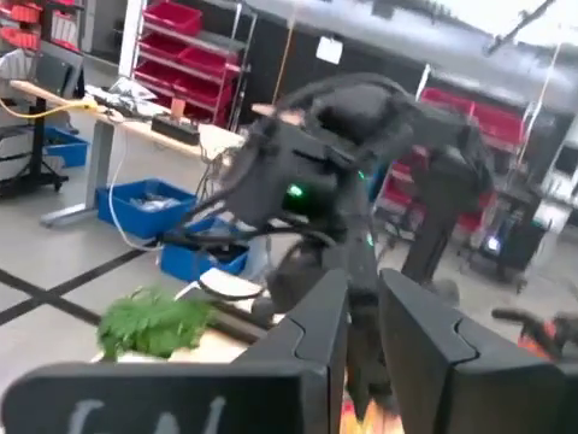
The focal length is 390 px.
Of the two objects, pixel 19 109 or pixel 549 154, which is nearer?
pixel 19 109

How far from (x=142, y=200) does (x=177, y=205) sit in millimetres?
303

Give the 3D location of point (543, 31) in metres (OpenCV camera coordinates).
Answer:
(2.636, -1.918, 3.768)

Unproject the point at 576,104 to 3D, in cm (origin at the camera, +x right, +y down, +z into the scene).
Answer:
(301.3, -118.5, 378.2)

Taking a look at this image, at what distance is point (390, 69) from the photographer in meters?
4.187

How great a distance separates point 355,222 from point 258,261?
216.5 cm

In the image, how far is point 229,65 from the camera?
14.454ft

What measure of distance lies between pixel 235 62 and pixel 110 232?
2.665 meters

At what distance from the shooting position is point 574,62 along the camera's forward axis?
372.7 cm

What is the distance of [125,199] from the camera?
2778 mm

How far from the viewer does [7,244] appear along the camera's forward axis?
2219 mm

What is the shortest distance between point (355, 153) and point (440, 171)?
0.793 ft

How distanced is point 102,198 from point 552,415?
2.939 meters

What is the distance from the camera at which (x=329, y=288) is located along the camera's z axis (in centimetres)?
9.0

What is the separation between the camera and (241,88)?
15.251 feet

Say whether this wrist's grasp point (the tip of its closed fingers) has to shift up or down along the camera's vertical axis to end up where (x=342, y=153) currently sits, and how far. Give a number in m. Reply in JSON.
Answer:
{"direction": "up", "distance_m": 0.070}

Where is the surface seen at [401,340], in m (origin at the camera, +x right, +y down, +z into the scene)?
(0.024, 0.026, 0.081)

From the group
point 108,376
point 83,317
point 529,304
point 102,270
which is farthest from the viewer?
point 529,304

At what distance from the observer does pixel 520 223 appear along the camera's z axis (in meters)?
3.494

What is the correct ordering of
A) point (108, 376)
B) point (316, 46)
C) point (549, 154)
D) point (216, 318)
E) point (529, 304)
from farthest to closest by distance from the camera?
point (316, 46) → point (549, 154) → point (529, 304) → point (216, 318) → point (108, 376)

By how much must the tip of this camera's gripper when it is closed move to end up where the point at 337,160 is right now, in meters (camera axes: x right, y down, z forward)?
(0.018, -0.064, 0.199)

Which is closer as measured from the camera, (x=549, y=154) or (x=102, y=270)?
(x=102, y=270)

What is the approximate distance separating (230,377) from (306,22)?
4.923 meters

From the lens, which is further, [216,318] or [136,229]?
[136,229]

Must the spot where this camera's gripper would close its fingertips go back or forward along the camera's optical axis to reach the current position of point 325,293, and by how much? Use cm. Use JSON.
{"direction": "back", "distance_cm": 2.1}

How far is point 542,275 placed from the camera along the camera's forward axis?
13.102 ft

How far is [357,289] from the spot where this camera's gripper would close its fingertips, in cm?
19.7
